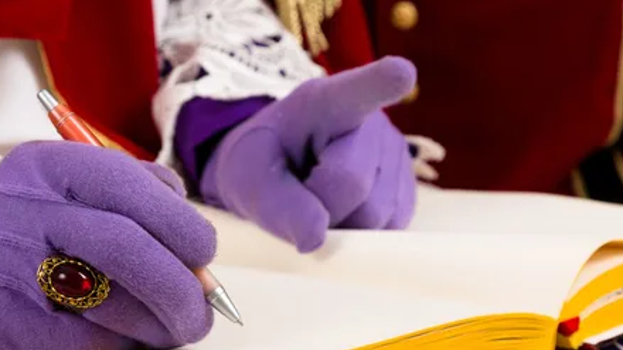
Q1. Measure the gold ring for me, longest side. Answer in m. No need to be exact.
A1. ~0.03 m

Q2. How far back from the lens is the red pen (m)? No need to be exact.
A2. ~0.59 m

